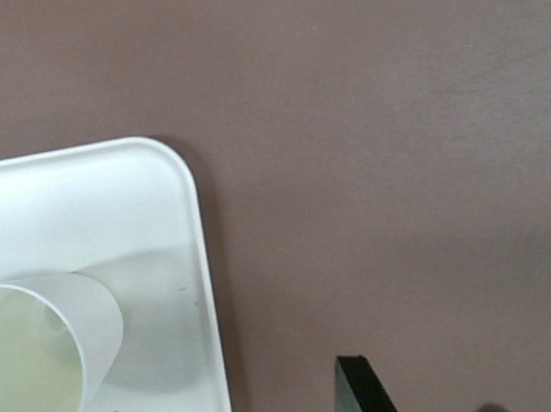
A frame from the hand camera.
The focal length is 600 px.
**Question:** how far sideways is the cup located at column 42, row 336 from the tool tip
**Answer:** Looks like 7.3 cm left.

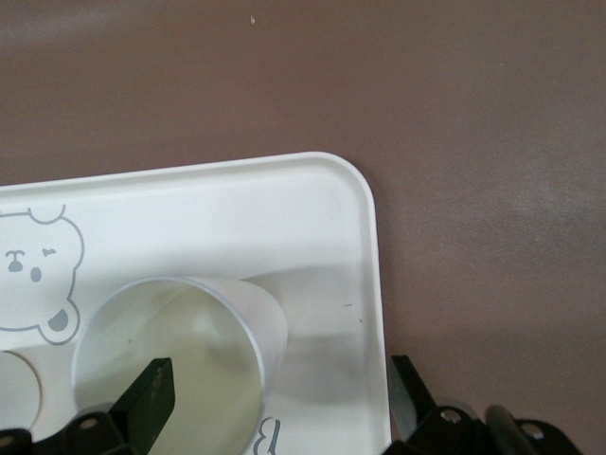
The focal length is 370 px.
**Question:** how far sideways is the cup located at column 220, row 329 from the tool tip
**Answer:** Looks like 3.8 cm left.

